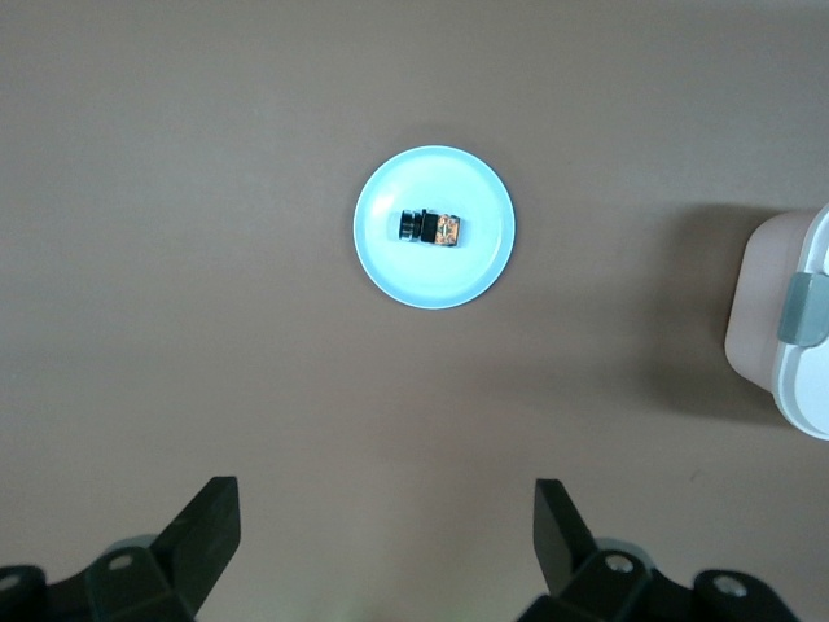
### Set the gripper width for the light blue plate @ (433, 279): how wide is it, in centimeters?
18.7 centimeters

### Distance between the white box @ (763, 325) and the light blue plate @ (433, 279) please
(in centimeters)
35.1 centimeters

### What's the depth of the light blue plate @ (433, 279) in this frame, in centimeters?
59.9 centimeters

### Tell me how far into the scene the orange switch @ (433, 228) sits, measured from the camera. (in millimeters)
561 millimeters

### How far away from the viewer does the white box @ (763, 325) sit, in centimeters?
50.7 centimeters

